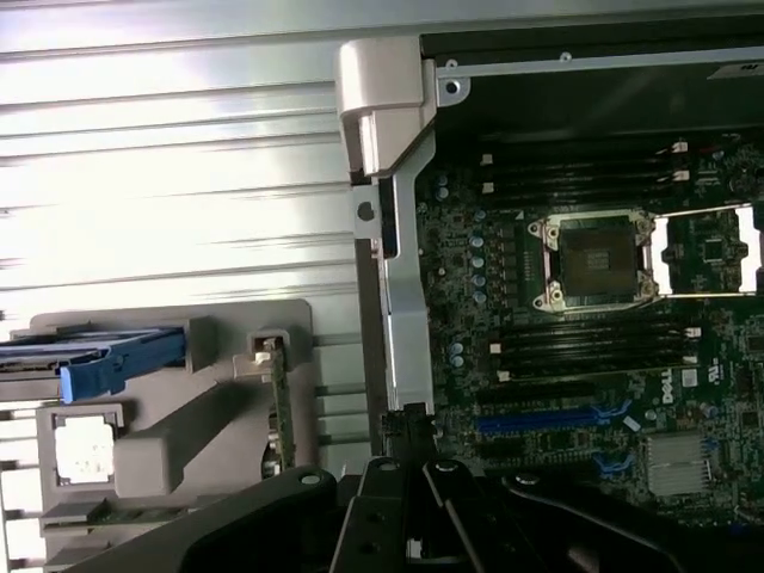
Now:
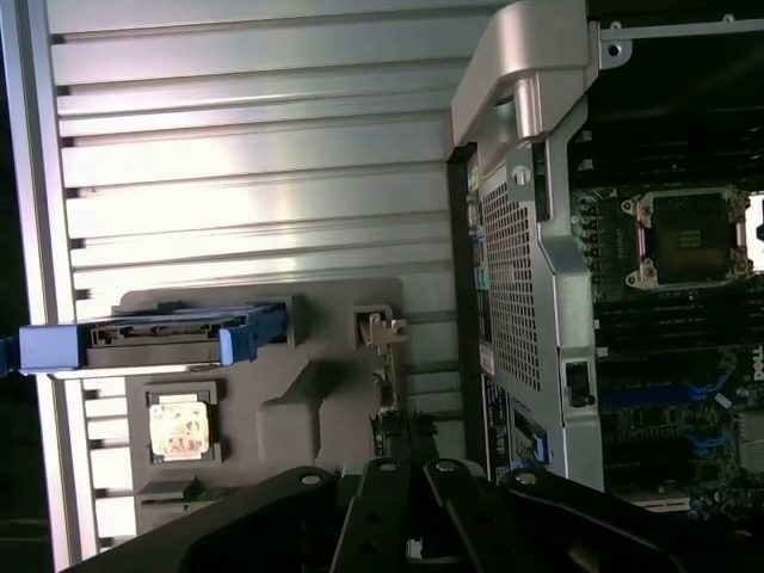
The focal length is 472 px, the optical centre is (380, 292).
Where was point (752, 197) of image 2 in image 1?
[657, 220]
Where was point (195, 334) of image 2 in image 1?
[43, 371]
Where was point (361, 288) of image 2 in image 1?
[269, 310]
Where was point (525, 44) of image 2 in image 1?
[361, 83]
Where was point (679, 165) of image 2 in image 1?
[585, 187]
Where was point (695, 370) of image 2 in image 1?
[603, 393]
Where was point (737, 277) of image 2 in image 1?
[644, 300]
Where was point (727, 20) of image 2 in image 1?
[564, 59]
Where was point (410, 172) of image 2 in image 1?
[318, 194]
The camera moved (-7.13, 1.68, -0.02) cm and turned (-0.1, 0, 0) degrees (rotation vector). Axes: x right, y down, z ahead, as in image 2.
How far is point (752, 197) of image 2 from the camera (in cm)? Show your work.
Match in image 1: (657, 220)
Lens distortion: small
Without the rotation = (657, 220) rotated by (0.1, 0, 0) degrees = (657, 219)
Parallax in x = 657 - 752 = -95 px
Pixels from centre = 657 - 380 = 277 px
Depth = (focal length × move right - pixels from centre × move ahead) / parallax = (472 × (-7.13) - 277 × (-0.02)) / (-95) = (-3365.36 - (-5.54)) / (-95) = -3359.82 / (-95) = 35.4 cm
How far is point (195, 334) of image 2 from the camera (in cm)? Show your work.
Match in image 1: (43, 371)
Lens distortion: small
Without the rotation = (43, 371) rotated by (0.1, 0, 0) degrees = (43, 370)
Parallax in x = 43 - 195 = -152 px
Pixels from centre = 43 - 380 = -337 px
Depth = (focal length × move right - pixels from centre × move ahead) / parallax = (472 × (-7.13) - (-337) × (-0.02)) / (-152) = (-3365.36 - 6.74) / (-152) = -3372.1 / (-152) = 22.2 cm
